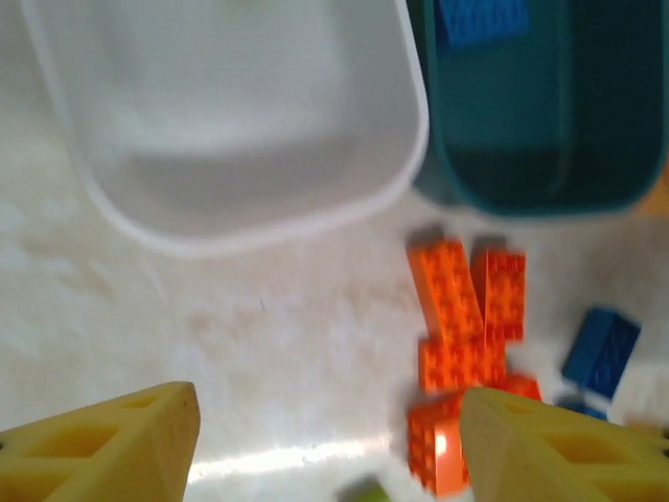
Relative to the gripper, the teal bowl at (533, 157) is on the right.
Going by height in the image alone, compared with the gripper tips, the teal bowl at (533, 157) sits higher.
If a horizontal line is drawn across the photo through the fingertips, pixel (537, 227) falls above it.
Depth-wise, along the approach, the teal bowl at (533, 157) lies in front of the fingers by 23.1 cm.
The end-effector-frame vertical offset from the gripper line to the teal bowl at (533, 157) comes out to 0.5 cm up.
